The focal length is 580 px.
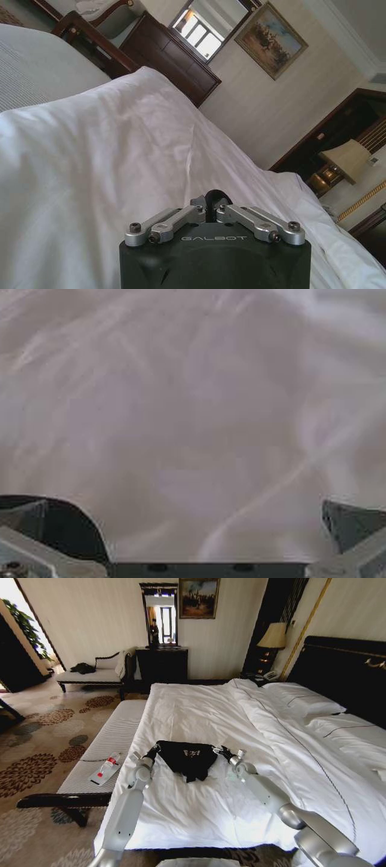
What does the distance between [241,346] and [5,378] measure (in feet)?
0.676

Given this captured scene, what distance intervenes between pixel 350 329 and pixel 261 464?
11.8 centimetres

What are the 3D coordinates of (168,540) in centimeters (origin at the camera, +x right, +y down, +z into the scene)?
(-1.0, 4.4, 24.5)

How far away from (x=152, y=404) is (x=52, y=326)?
11.88 inches

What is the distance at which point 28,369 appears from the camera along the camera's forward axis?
468 mm

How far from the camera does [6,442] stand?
14.38 inches

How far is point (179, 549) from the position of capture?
238 mm

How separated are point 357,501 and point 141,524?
9.2 cm

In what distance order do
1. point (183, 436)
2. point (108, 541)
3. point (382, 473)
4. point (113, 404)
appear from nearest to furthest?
1. point (382, 473)
2. point (108, 541)
3. point (183, 436)
4. point (113, 404)

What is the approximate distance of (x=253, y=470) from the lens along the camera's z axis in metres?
0.266

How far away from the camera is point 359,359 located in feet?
1.014

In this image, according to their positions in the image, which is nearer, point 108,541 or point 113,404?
point 108,541

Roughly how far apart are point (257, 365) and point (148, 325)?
0.144 meters

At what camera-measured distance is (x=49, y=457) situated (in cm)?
33.2

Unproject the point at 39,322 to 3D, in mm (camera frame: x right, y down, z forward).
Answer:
(-173, -125, 636)

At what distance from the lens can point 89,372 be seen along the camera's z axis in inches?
16.21

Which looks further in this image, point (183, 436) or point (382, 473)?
point (183, 436)

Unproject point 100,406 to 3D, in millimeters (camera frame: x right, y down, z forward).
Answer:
(-58, -17, 360)

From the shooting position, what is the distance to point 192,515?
25.4 cm

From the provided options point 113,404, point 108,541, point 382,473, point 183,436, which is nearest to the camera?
point 382,473

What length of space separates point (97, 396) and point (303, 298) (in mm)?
157

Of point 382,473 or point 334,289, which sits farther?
point 334,289

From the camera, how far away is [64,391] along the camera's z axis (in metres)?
0.398
